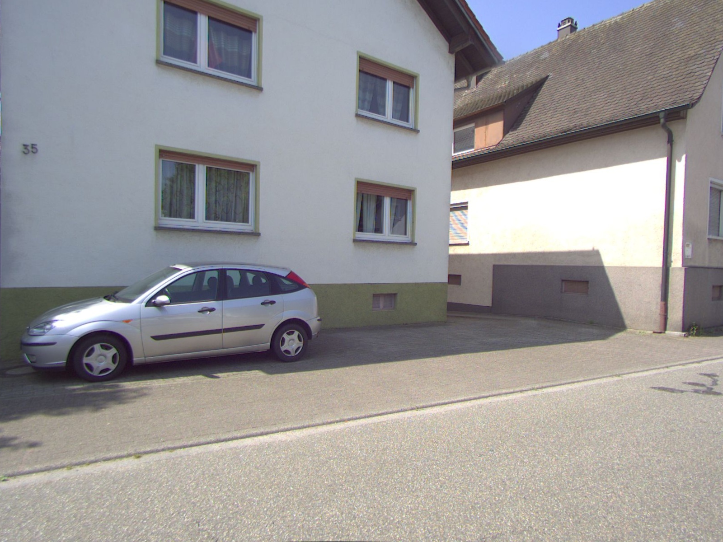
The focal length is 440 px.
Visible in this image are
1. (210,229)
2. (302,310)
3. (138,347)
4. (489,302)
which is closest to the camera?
(138,347)

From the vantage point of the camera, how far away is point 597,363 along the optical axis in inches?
306

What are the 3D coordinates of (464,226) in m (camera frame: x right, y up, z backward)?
(3.77, 1.58, -16.62)

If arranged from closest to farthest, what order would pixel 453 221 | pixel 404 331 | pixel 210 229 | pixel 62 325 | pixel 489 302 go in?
pixel 62 325
pixel 210 229
pixel 404 331
pixel 489 302
pixel 453 221

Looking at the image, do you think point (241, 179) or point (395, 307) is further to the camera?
point (395, 307)

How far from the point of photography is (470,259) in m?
16.5

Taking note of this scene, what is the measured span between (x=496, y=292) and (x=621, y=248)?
4.13 meters

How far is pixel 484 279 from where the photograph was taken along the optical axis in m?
16.0

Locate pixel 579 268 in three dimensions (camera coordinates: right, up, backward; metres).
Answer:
(6.35, 0.08, -13.36)

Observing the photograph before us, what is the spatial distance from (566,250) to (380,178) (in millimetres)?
6556

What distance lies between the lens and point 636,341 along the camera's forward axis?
9.83m

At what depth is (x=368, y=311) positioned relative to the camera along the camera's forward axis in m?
10.6

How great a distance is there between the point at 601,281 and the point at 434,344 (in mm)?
6980

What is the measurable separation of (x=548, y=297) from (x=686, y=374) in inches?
276

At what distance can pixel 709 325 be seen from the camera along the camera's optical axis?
12.5m

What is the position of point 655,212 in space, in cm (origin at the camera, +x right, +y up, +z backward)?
(750, 145, -1183)

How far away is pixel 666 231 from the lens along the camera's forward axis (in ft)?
38.1

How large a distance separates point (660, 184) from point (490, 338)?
6417 mm

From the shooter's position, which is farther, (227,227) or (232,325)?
(227,227)

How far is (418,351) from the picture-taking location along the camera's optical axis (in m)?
7.67

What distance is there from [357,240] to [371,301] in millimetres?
1539

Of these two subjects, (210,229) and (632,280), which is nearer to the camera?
(210,229)

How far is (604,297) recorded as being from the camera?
12.7 m
